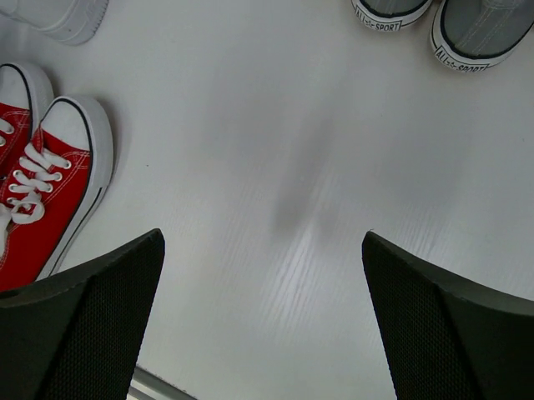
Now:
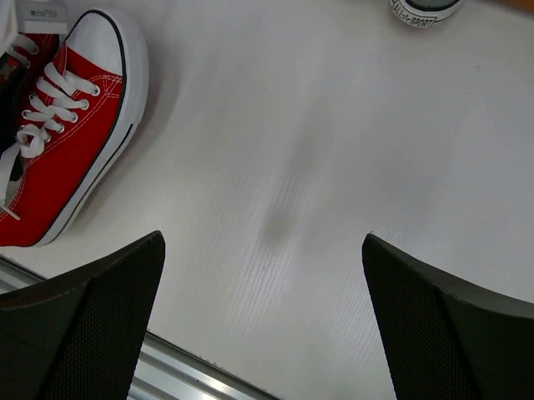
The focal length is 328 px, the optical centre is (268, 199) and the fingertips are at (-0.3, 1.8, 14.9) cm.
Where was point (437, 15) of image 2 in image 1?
[489, 62]
